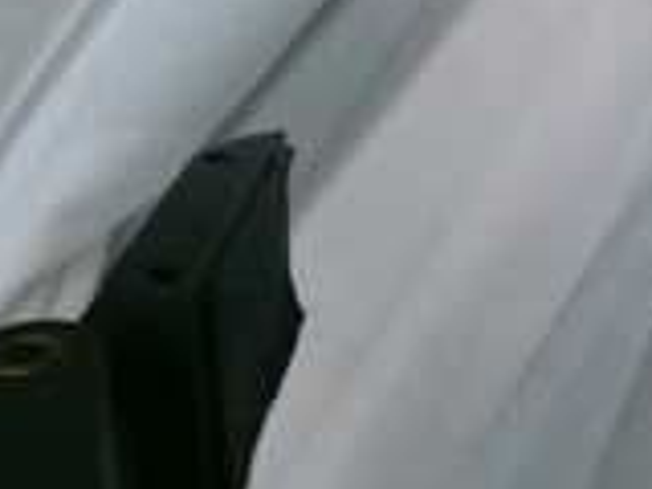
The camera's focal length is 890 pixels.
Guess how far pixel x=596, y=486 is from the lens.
~16.9 centimeters
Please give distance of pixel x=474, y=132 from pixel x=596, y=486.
~8.4 centimeters
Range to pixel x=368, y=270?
~20.5 centimeters
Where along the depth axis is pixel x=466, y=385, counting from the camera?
~19.4 centimeters
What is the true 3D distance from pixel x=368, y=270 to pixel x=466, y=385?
~3.4 centimeters
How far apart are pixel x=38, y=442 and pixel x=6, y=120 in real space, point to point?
~12.7 centimeters
